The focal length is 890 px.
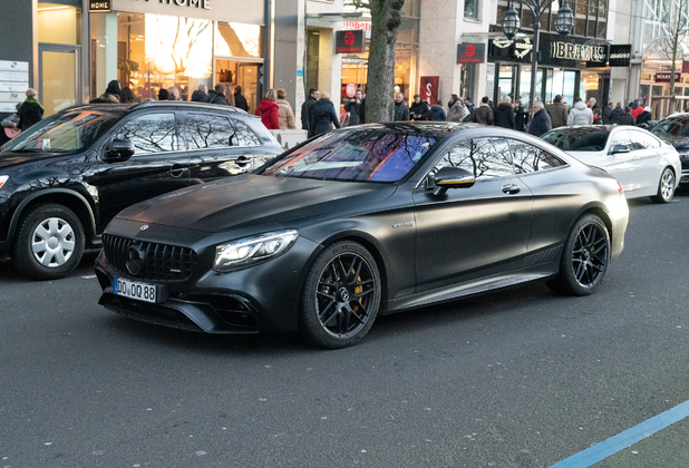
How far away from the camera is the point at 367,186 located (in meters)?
6.32

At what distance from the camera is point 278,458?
4072mm

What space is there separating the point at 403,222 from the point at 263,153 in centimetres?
405

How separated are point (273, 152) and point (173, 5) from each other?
13320 mm

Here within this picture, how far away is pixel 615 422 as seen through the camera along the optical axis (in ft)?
15.3

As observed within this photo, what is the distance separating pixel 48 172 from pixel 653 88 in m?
45.3

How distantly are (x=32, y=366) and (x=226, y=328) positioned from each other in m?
1.20

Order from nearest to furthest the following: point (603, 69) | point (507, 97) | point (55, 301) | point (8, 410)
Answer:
point (8, 410)
point (55, 301)
point (507, 97)
point (603, 69)

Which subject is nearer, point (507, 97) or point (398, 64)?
point (507, 97)

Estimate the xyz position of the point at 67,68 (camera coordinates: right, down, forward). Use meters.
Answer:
(-6.14, -3.67, 19.73)

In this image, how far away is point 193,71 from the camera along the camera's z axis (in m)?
23.1

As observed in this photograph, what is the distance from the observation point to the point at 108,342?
6005mm

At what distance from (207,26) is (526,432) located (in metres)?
20.4

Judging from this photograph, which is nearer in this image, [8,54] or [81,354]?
[81,354]

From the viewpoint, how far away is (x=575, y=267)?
7769mm

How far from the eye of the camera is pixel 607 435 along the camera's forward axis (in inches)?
176

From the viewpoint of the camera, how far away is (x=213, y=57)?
2362 centimetres

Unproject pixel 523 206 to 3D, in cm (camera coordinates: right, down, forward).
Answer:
(143, -22, 712)

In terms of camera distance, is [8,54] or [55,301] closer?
[55,301]

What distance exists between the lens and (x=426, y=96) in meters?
33.1

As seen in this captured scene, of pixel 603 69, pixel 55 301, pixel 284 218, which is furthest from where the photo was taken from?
pixel 603 69

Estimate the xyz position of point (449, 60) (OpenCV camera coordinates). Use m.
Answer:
(3.86, -6.36, 32.71)

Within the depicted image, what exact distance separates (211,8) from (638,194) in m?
12.5
